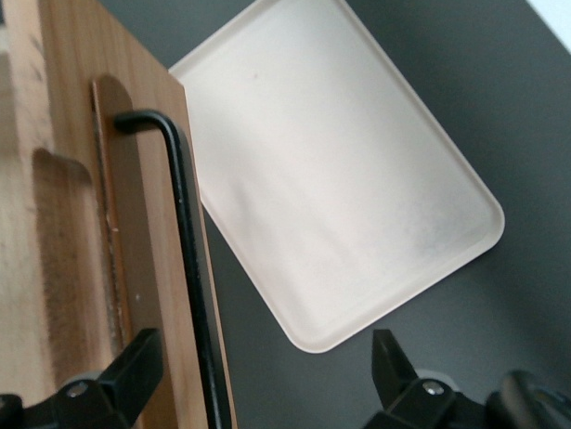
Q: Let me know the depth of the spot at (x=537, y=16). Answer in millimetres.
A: 380 millimeters
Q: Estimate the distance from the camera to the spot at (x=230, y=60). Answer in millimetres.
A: 434 millimeters
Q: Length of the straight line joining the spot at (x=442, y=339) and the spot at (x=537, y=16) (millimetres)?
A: 364 millimeters
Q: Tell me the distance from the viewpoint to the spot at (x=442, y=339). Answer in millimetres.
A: 391 millimeters
